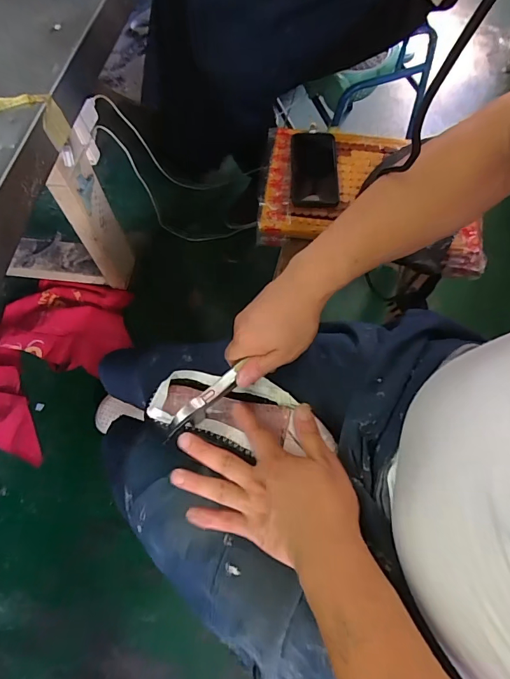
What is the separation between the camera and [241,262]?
1.16m

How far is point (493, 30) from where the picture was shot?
4.491ft

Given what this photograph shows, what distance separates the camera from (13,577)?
845mm

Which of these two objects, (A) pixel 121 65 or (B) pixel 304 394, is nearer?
(B) pixel 304 394

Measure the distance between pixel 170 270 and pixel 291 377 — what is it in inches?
30.43

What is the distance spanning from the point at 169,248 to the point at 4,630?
899 millimetres

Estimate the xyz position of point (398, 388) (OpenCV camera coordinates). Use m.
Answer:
(0.144, 0.045, 0.426)

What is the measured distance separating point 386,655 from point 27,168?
1.678 ft

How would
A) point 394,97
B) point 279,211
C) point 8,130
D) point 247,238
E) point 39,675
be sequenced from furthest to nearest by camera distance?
point 394,97, point 247,238, point 39,675, point 279,211, point 8,130

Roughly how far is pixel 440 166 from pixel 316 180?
94.5 centimetres

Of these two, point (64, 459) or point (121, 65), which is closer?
point (64, 459)

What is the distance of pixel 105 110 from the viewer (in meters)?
0.76

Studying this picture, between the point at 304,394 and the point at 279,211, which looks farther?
the point at 279,211

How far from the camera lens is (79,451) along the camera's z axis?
930 millimetres

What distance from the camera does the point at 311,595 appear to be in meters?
0.32

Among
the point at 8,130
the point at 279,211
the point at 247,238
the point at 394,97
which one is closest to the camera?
the point at 8,130

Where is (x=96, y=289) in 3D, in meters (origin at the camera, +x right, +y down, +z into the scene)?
(-0.421, -0.140, 1.020)

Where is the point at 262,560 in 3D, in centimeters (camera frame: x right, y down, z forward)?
(0.4, 19.6, 39.7)

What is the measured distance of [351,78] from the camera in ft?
2.83

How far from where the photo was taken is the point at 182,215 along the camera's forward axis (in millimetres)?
1052

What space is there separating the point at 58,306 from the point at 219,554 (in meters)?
0.83

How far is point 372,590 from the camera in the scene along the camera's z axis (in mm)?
318

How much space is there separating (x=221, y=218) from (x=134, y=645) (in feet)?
3.15
